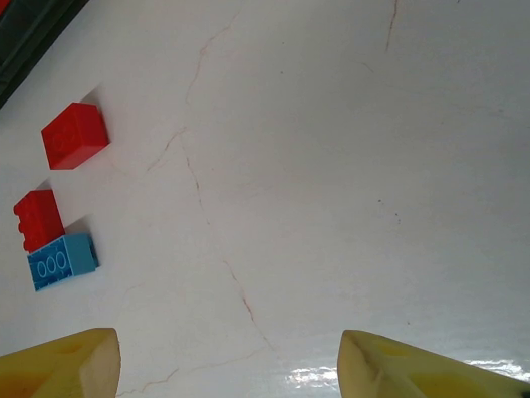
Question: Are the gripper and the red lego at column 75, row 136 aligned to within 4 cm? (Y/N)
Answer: N

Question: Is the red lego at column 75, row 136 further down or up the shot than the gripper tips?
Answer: Up.

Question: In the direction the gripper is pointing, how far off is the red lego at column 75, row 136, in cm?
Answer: About 19.1 cm.

